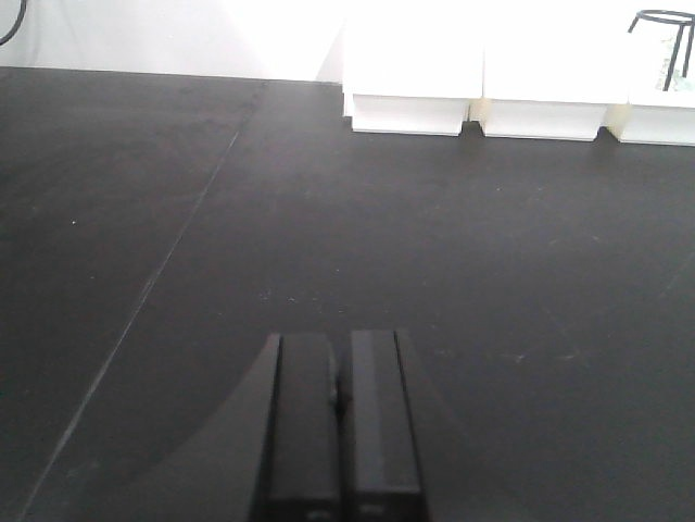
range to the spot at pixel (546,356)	34 cm
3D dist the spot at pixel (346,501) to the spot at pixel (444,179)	49 cm
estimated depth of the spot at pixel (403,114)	63 cm
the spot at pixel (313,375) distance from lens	10 cm
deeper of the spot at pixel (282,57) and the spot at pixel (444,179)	the spot at pixel (282,57)
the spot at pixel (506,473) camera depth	26 cm
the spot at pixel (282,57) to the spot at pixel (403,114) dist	28 cm
